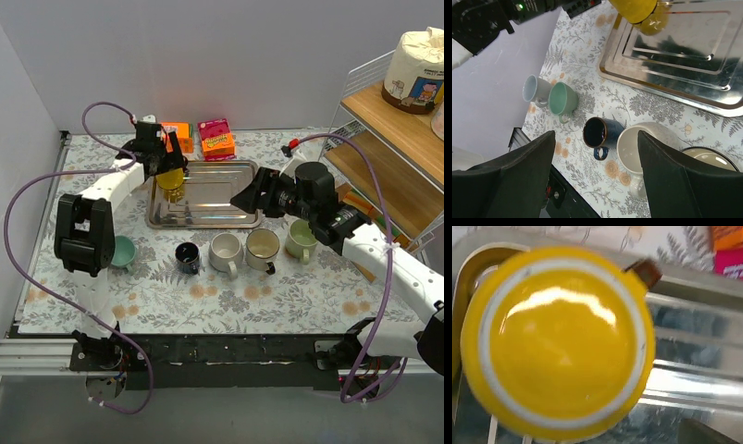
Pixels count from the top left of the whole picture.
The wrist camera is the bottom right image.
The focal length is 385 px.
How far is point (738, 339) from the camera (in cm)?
27.0
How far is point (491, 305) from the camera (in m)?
0.150
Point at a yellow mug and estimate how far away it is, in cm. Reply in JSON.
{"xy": [558, 356], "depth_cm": 15.6}
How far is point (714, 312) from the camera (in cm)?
26.4
